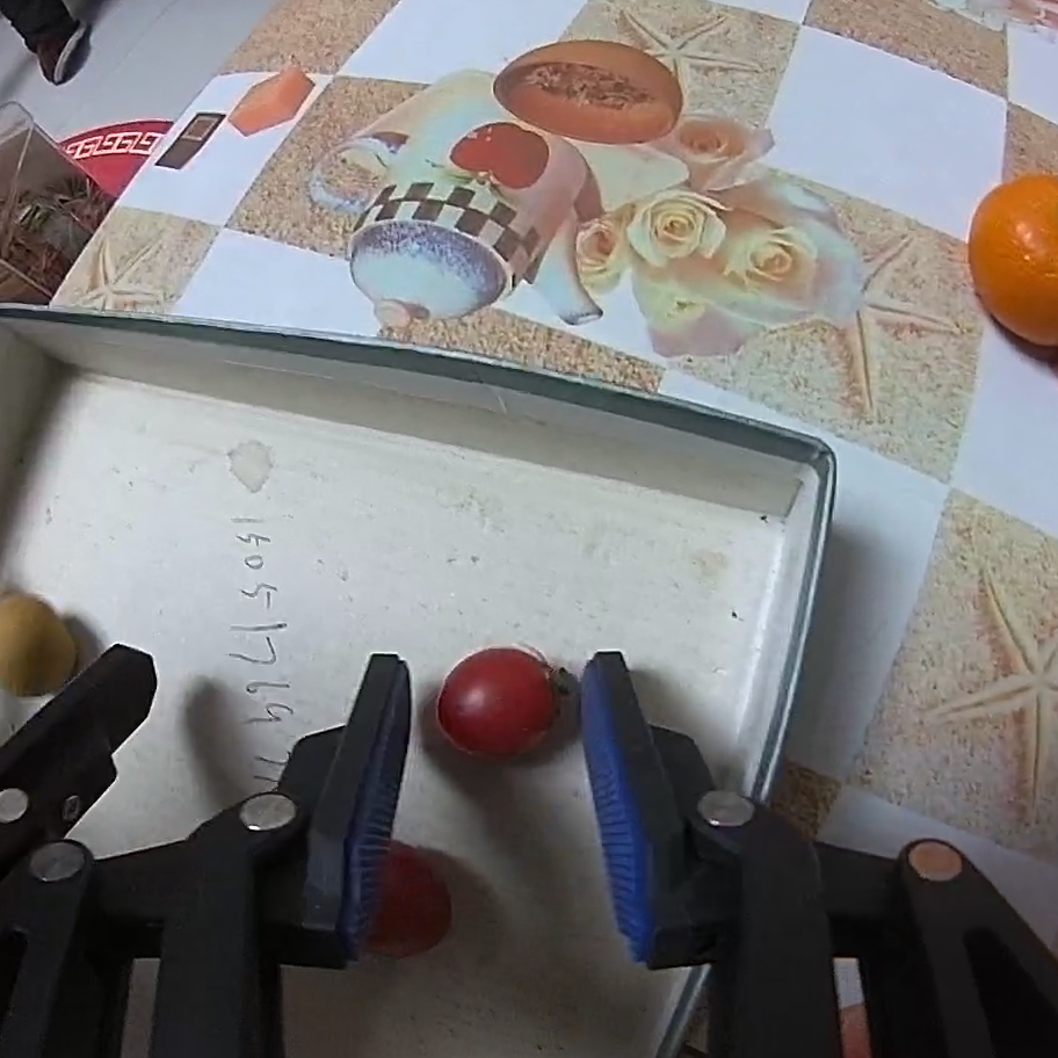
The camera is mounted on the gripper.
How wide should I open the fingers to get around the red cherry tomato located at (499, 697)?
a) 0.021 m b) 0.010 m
a
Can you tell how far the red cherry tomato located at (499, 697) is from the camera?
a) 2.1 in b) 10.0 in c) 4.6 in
c
